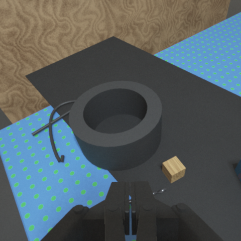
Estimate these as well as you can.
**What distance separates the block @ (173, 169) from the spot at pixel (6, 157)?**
21.7 centimeters

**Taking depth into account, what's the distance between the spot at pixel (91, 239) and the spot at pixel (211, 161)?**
18.2 centimeters

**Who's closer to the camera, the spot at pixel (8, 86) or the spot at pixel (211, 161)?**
The spot at pixel (211, 161)

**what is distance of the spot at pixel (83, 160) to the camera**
25.5 centimeters

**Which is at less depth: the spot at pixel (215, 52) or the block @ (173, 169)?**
The block @ (173, 169)

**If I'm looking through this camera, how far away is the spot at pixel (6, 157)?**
27.6 centimeters

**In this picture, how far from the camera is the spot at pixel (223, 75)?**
33.3 centimeters

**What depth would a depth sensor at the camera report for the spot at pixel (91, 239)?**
8.9 centimeters

